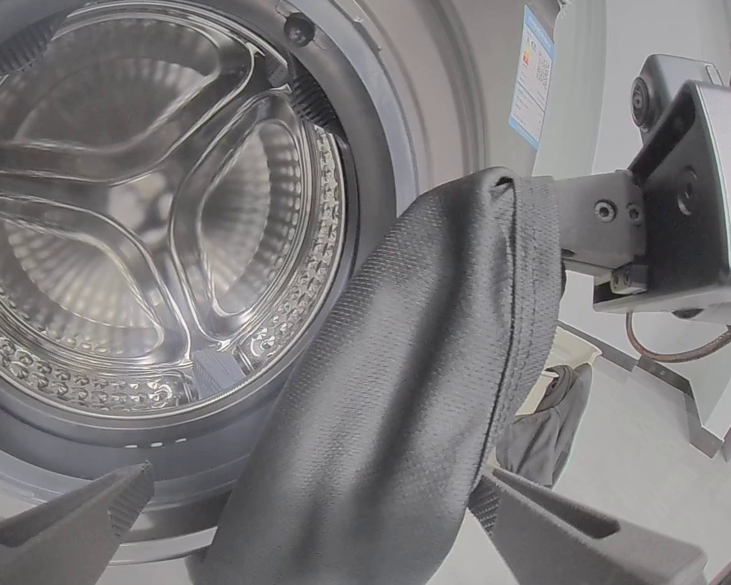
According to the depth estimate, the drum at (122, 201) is 31.6 centimeters from the camera.
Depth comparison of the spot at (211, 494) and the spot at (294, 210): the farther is the spot at (294, 210).
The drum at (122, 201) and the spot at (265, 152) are 21.2 centimeters apart.
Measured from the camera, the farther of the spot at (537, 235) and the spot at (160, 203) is the spot at (160, 203).
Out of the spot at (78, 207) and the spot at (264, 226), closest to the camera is the spot at (78, 207).
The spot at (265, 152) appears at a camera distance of 43.3 centimeters.
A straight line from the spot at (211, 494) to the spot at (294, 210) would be 40.4 centimeters long.
